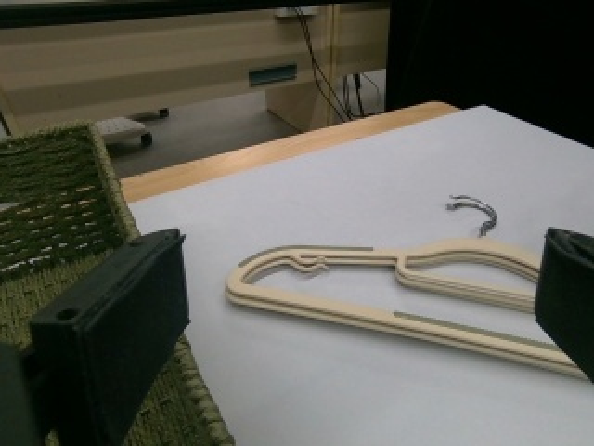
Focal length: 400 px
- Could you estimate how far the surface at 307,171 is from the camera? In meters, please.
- 0.506 m.
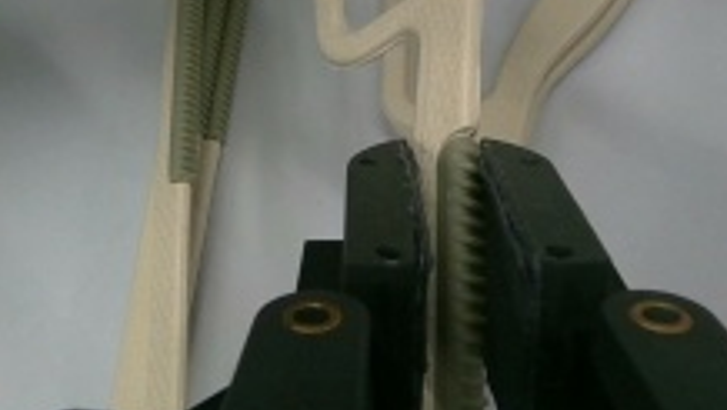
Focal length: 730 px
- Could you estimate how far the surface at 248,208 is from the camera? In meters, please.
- 0.182 m.
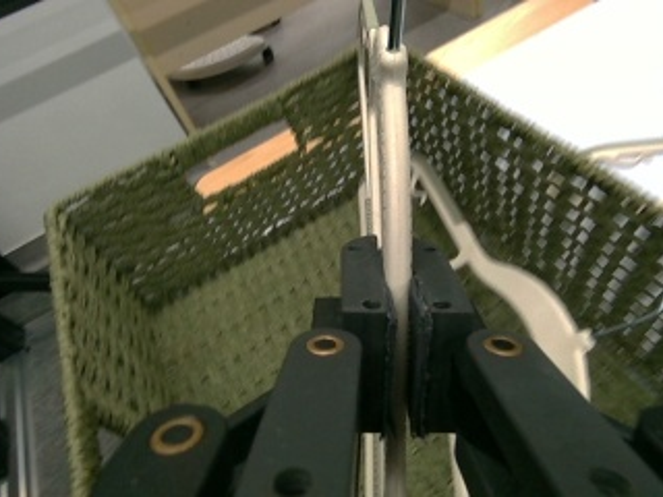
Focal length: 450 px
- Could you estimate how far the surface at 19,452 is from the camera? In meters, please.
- 1.031 m.
